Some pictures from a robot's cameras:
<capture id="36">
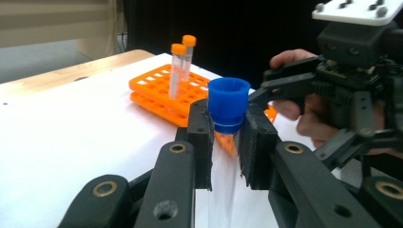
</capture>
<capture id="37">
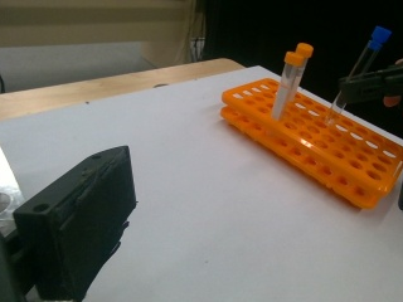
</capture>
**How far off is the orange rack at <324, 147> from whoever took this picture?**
33.5 cm.

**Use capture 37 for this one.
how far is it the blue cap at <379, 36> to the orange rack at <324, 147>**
13.5 cm.

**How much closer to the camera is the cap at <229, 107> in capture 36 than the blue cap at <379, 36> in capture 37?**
19.4 cm.

